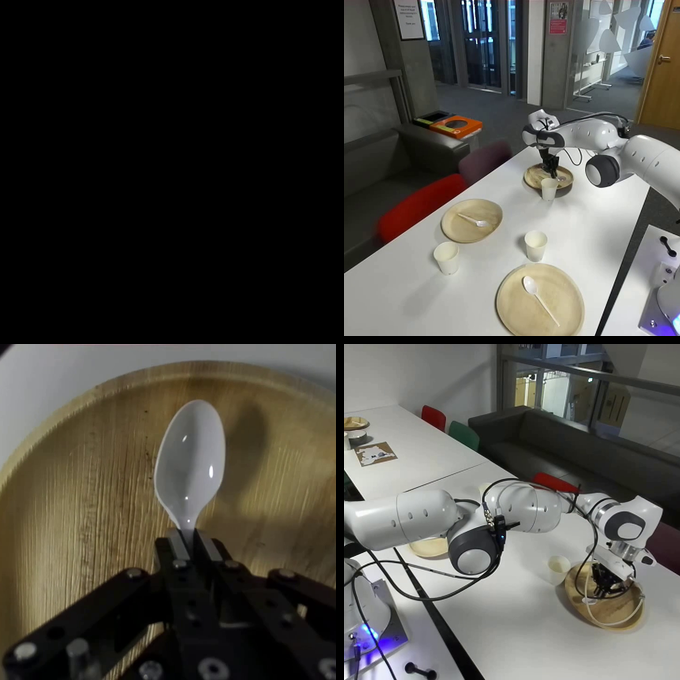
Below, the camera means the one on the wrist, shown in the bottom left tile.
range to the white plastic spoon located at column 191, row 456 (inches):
7
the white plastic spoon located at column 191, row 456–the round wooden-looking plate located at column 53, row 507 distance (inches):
3
